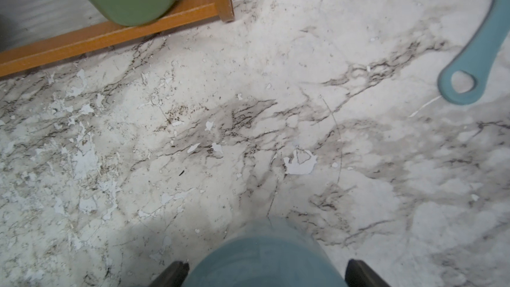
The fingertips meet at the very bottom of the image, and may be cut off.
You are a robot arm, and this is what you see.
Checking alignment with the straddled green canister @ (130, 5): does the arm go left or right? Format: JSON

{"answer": "left"}

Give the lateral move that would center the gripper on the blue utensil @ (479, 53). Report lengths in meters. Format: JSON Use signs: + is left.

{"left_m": -0.162}

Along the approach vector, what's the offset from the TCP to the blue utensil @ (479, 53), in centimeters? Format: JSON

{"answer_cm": 11.0}

